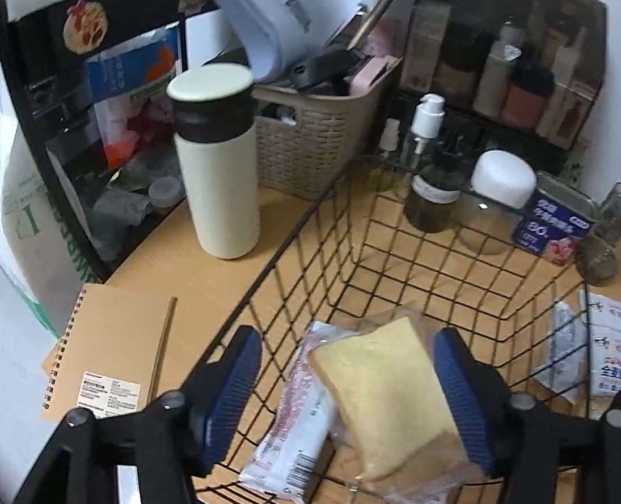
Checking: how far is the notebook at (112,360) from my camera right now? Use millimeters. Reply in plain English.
Measured from the camera, the notebook at (112,360) is 258mm away.
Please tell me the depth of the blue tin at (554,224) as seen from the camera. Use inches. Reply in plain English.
Along the camera's viewing axis, the blue tin at (554,224) is 12.9in out.
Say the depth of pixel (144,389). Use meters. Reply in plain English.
Pixel (144,389) lies at roughly 0.246m from the camera.
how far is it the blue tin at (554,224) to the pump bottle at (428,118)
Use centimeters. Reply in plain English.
Going straight from the blue tin at (554,224) to the pump bottle at (428,118) covers 19.2cm.
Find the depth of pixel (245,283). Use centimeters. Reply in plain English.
From the lens, pixel (245,283) is about 32.9cm away.
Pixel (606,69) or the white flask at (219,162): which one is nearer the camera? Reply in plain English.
Measured from the camera, the closer of pixel (606,69) and the white flask at (219,162) is the white flask at (219,162).
